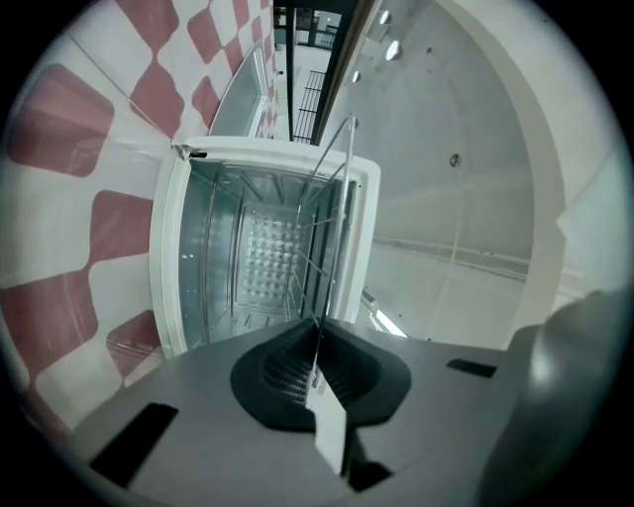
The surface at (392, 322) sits 245cm from the camera.
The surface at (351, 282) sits 18cm from the camera.
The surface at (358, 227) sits 17cm from the camera.
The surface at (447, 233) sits 220cm from the camera.
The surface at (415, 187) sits 307cm from the camera.
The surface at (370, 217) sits 17cm from the camera.
